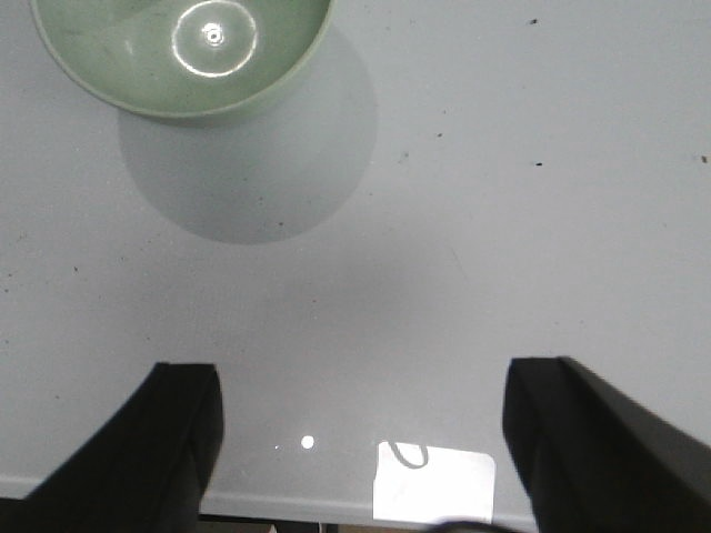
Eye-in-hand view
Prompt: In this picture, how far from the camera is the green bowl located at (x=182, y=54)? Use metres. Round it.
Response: It's roughly 0.30 metres from the lens.

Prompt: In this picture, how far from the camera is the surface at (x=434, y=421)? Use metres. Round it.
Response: It's roughly 0.27 metres from the lens.

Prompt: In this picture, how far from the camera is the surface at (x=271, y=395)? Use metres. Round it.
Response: It's roughly 0.27 metres from the lens.

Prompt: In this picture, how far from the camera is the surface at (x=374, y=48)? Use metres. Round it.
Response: It's roughly 0.30 metres from the lens.

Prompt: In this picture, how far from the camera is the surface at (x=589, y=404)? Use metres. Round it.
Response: It's roughly 0.09 metres from the lens.

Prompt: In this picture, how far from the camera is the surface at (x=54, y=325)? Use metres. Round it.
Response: It's roughly 0.28 metres from the lens.

